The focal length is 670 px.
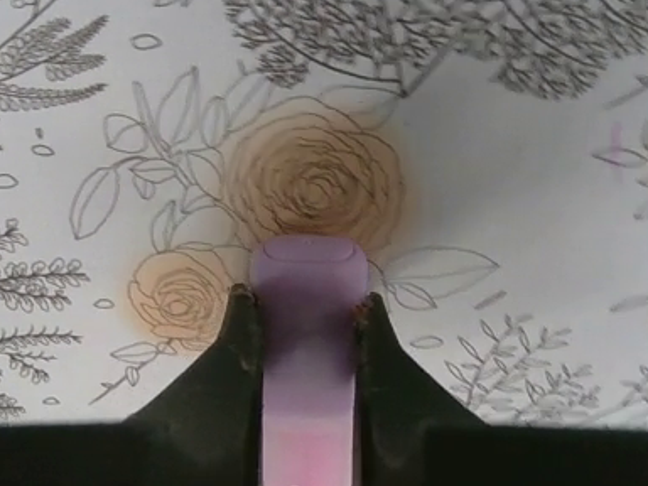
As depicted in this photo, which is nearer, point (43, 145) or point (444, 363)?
point (43, 145)

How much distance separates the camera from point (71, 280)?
158 millimetres

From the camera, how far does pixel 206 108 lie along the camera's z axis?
0.444 ft

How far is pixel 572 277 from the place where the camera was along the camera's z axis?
0.497 ft

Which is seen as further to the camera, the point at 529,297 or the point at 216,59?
the point at 529,297

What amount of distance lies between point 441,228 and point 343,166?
0.026 m

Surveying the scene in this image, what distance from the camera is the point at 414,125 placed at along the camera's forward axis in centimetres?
13.5

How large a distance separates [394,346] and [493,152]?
5.1 cm

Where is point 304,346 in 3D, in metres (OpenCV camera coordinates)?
(-0.004, 0.021, 0.136)

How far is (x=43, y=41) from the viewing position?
0.130m

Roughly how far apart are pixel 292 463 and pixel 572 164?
0.089 meters

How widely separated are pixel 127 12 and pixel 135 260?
57 mm

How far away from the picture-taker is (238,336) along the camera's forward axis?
0.115 m

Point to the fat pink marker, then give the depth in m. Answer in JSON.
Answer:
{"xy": [302, 397], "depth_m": 0.141}

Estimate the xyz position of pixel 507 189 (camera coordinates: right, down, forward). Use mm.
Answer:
(39, -11, 141)

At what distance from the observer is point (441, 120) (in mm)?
134

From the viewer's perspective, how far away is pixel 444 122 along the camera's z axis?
0.134 metres
